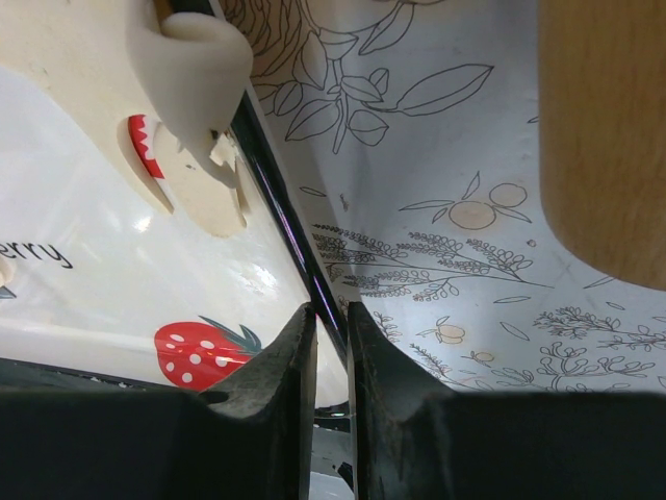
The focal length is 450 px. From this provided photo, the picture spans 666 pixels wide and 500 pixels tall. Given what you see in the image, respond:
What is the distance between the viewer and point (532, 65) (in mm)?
84

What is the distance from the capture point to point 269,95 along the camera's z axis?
10.4 centimetres

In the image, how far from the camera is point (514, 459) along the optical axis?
30 millimetres

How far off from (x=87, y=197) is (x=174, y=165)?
52 mm

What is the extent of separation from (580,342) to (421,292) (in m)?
0.055

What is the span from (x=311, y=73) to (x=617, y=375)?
147 millimetres

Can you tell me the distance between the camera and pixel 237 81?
7.9 centimetres

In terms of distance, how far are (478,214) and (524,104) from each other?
0.032m

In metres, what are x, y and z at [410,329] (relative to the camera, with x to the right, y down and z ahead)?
(0.029, 0.030, 0.168)

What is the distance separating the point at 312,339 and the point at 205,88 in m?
0.067

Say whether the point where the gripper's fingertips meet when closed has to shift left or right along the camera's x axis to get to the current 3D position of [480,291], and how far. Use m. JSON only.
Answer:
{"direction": "right", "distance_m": 0.046}

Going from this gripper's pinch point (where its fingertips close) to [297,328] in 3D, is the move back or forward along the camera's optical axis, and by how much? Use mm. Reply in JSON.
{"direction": "back", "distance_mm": 33}

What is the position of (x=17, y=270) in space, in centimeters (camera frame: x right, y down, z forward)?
(-14.9, 1.0, 21.0)

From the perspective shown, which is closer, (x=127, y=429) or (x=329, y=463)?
(x=127, y=429)

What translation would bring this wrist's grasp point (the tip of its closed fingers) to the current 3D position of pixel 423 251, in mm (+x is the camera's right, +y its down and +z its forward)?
(27, -20, -17)

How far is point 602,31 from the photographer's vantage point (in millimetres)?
46

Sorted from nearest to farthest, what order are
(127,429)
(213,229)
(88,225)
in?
(127,429) → (213,229) → (88,225)

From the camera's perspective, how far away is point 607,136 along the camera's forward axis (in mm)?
53

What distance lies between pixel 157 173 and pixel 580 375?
0.526ft

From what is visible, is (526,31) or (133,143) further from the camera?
(133,143)

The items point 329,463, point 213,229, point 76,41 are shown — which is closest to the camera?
point 76,41

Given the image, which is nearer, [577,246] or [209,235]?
[577,246]

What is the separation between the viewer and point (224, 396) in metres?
0.072

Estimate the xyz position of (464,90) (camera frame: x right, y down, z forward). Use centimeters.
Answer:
(2.6, -3.2, 9.1)

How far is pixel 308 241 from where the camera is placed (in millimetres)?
136

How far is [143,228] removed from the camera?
0.514ft

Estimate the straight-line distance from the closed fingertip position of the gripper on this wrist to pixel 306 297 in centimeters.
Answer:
1.9
